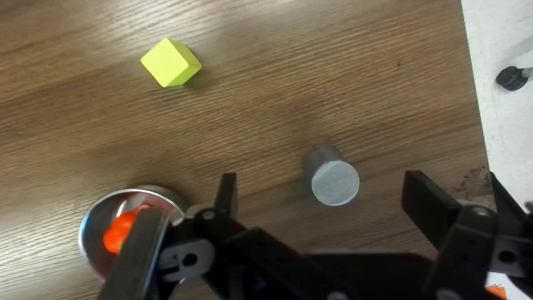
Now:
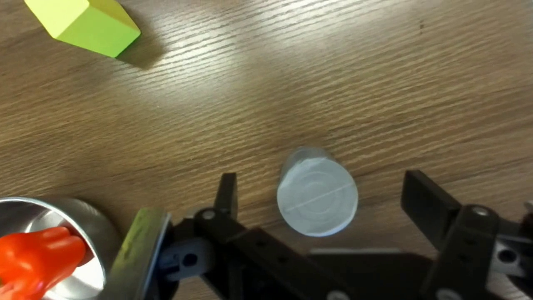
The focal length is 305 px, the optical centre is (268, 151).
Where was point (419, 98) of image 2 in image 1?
[395, 112]
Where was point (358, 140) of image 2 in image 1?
[355, 140]
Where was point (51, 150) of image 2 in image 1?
[134, 151]
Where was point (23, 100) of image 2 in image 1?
[111, 115]
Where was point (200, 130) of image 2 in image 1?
[246, 135]
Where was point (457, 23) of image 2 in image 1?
[421, 62]
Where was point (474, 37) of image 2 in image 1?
[431, 72]
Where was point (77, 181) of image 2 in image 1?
[155, 172]
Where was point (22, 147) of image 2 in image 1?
[111, 150]
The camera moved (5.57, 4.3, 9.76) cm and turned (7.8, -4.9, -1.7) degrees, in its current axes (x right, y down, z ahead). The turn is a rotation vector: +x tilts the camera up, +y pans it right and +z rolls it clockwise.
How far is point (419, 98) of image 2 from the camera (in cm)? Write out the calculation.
Same point in image 1: (395, 112)
Lens distortion: small
With the camera's turn undone = (395, 112) rotated by (-7.8, 4.9, 1.7) degrees = (426, 157)
Parallax in y = 157 - 98 = 59 px
Pixels from centre = 157 - 151 = 6 px
Depth = (focal length × move down - pixels from centre × move ahead) / parallax = (305 × 4.3 - 6 × 9.76) / 59 = (1311.5 - 58.56) / 59 = 1252.94 / 59 = 21.2 cm
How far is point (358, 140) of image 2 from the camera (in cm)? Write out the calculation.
Same point in image 1: (355, 140)
Lens distortion: small
With the camera's turn undone = (355, 140) rotated by (-7.8, 4.9, 1.7) degrees = (384, 185)
Parallax in y = 185 - 140 = 45 px
Pixels from centre = 185 - 151 = 34 px
Depth = (focal length × move down - pixels from centre × move ahead) / parallax = (305 × 4.3 - 34 × 9.76) / 45 = (1311.5 - 331.84) / 45 = 979.66 / 45 = 21.8 cm
